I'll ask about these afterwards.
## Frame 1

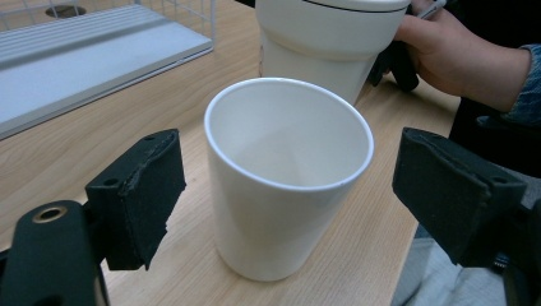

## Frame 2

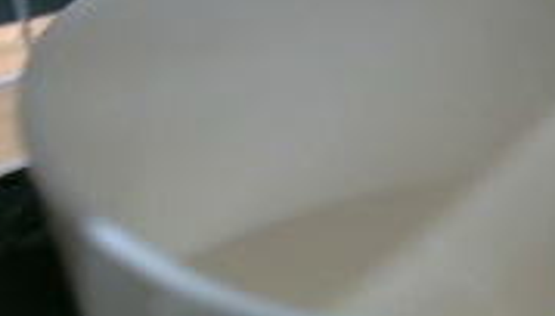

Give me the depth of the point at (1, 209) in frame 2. roughly 8.5 cm
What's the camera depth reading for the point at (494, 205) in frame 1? roughly 6.8 cm
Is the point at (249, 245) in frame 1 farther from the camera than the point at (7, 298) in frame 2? yes
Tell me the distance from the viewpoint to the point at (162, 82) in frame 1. roughly 30.3 cm
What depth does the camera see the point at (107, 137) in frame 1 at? roughly 23.6 cm
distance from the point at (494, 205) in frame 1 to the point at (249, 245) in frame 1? roughly 10.0 cm
